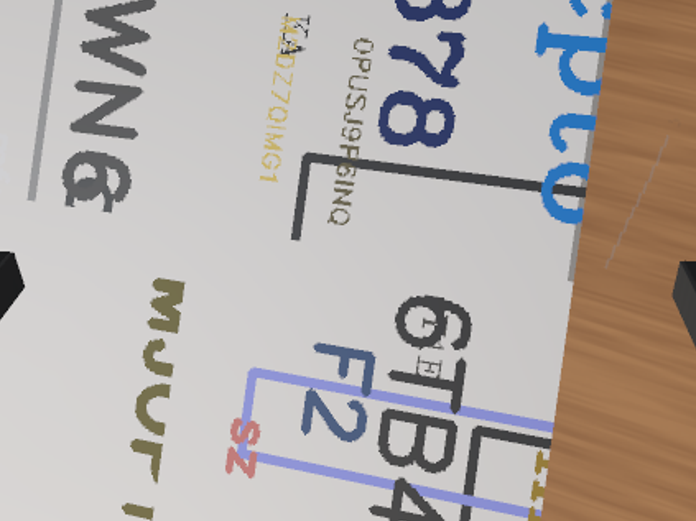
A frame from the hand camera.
- Compute the distance along the gripper's forward axis from the finger tips to the point at (315, 198).
- 1.5 centimetres.
- Estimate how far the book located at (245, 232) sits to the left or right of the gripper tips.
- Left by 1.8 centimetres.
- am I lined up on the point at (324, 127) to within 3.7 centimetres
- Yes.
- Forward distance along the gripper's pointing direction, fingertips to the book located at (245, 232)?
- 1.4 centimetres.
- Check whether the point at (5, 373) sits less than 3 centimetres away from the jaw tips.
- No.
- What forward advance puts the fingertips level with the point at (324, 127)?
- 2.1 centimetres.
- How far above or below the gripper's pointing line does the point at (315, 198) sit in the in-hand camera?
- Up by 0.4 centimetres.
- How far do I need to slide sideways to line up with the point at (315, 198)?
- Left by 0.7 centimetres.
